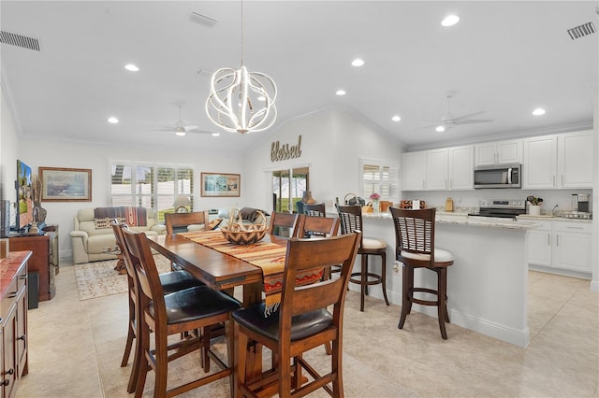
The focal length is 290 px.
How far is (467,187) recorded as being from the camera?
5.90 m

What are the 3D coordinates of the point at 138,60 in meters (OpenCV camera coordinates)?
(-2.01, -1.73, 3.64)

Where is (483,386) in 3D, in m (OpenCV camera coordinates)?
(1.21, 1.23, 1.92)

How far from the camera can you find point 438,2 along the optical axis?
2705 mm

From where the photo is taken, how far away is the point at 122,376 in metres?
2.02

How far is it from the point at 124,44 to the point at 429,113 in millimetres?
4726

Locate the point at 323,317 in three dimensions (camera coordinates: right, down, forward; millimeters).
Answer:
(126, 627, 1549)

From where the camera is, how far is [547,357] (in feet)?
7.43

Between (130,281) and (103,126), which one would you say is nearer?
(130,281)

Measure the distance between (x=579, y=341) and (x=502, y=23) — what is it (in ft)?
10.0

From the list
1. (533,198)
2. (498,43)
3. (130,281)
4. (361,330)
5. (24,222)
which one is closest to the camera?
(130,281)

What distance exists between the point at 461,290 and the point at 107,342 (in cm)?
323

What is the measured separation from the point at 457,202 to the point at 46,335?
22.7 feet

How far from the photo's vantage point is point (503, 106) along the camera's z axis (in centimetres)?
468

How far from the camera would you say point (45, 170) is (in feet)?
18.5

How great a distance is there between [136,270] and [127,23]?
2659mm

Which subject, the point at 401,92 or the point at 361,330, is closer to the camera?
the point at 361,330

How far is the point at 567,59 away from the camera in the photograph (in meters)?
3.44

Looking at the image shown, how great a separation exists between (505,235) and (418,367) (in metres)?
1.36

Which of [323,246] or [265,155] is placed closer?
[323,246]

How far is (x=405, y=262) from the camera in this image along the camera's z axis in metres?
2.72

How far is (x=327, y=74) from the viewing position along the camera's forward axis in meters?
4.19

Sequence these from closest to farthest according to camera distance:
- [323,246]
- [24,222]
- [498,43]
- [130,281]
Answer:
1. [323,246]
2. [130,281]
3. [498,43]
4. [24,222]
